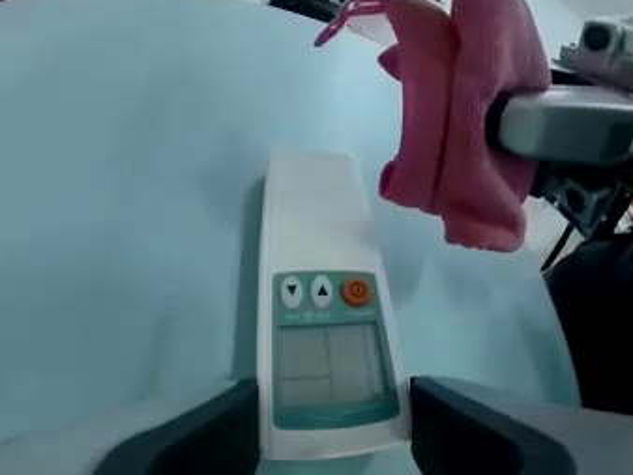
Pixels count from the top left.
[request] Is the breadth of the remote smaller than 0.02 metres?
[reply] no
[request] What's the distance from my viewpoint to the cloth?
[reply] ~0.087 metres
